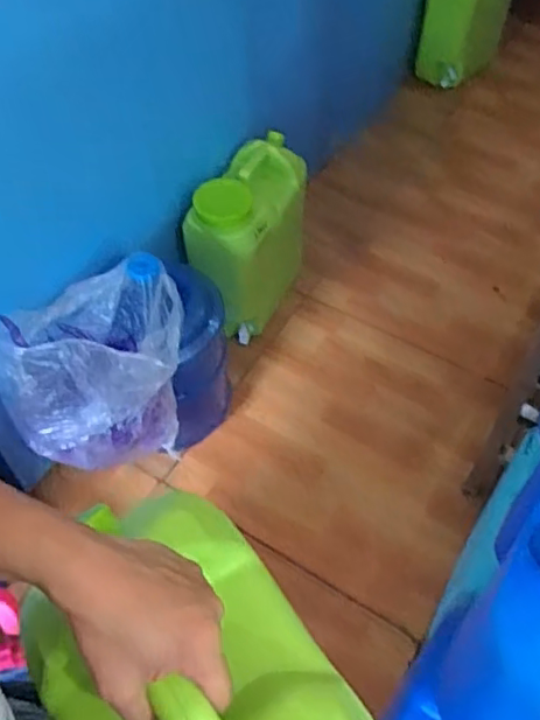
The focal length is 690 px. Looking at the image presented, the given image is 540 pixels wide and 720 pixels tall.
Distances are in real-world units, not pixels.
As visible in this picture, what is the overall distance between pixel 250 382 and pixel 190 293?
403mm

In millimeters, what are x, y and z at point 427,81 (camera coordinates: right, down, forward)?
(550, -975, 2335)

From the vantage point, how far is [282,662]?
468mm

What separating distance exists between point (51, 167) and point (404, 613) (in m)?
1.220

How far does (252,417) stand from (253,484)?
6.90 inches

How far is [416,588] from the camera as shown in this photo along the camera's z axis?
139.4cm

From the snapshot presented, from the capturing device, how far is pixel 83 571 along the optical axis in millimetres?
387

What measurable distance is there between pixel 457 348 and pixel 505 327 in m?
0.147

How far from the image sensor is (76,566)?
0.387m

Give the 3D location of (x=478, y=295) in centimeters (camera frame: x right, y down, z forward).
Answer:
(57.9, -17.9, 189.1)

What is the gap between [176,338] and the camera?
121.2cm

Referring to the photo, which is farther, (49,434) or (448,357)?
(448,357)

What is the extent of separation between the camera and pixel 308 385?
1.692 m

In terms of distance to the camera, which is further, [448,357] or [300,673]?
[448,357]

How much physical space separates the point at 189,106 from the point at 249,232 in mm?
275

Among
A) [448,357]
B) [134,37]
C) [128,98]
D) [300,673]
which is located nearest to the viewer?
[300,673]

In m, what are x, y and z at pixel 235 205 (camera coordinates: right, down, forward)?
(-0.070, -0.307, 1.351)

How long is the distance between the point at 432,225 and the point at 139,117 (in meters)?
1.031

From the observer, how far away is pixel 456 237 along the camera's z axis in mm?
2044

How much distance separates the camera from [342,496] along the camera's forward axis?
1.523 metres

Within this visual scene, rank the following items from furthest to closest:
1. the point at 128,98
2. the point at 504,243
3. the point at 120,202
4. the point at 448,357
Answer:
1. the point at 504,243
2. the point at 448,357
3. the point at 120,202
4. the point at 128,98

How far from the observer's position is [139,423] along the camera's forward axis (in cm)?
121.0

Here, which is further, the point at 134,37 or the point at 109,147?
the point at 109,147
